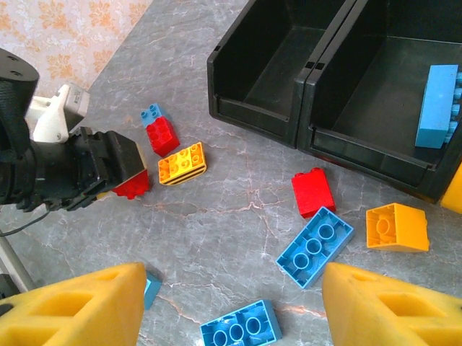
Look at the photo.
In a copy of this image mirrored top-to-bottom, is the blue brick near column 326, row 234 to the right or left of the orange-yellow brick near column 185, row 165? Right.
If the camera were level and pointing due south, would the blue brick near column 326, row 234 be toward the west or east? West.
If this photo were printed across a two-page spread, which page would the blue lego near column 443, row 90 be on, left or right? Right.
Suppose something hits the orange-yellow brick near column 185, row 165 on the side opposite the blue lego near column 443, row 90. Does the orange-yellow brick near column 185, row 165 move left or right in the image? Right.
